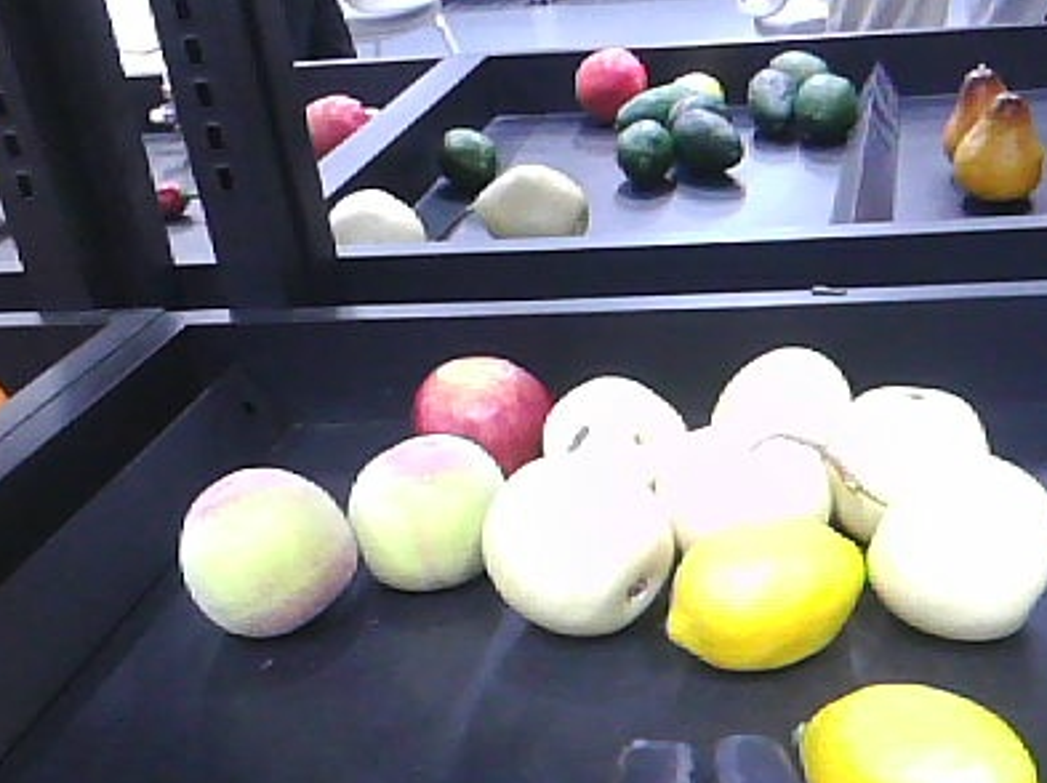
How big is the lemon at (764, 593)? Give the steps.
Physical size ≈ 8.1 cm
Opposite edges: (672, 593), (859, 593)
Apparent size = 859 - 672 = 187 px
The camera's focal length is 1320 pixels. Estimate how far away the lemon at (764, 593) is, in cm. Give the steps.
Distance = focal length · physical size / apparent size = 1320 · 8.1 / 187 = 57.2 cm
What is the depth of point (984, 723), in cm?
44.9
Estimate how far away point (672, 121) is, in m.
1.307
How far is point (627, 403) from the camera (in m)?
0.677
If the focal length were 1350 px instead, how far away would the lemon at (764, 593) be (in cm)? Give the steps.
Distance = focal length · physical size / apparent size = 1350 · 8.1 / 187 = 58.5 cm
